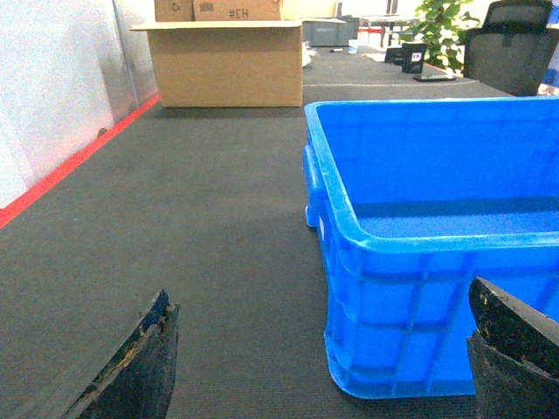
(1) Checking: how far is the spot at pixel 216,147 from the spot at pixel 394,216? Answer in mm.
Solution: 459
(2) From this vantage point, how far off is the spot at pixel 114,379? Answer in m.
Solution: 0.071
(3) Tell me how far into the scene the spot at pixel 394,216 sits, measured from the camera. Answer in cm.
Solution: 52.3
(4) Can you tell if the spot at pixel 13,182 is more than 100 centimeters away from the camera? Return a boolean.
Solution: false
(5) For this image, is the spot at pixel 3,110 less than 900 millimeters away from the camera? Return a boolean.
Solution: true
